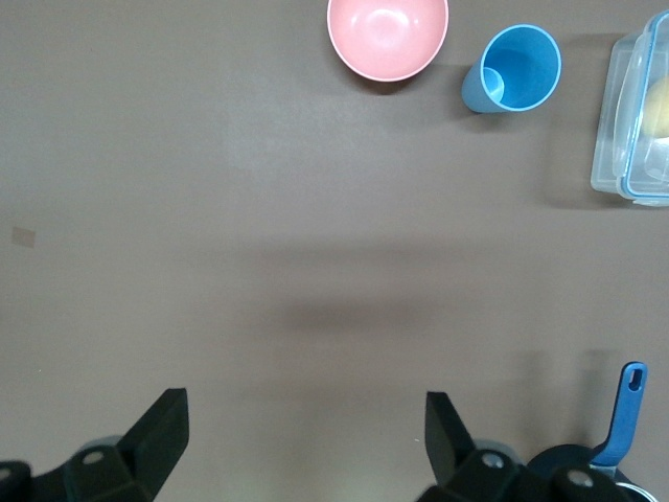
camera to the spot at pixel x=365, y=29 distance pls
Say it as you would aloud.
Nineteen inches.
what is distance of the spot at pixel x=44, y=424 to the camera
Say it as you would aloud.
Twenty-three inches.
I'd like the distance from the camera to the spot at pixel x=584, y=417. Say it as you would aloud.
Twenty-four inches.
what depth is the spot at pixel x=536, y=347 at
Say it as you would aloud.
Twenty-three inches.
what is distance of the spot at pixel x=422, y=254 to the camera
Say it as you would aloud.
Twenty-two inches.
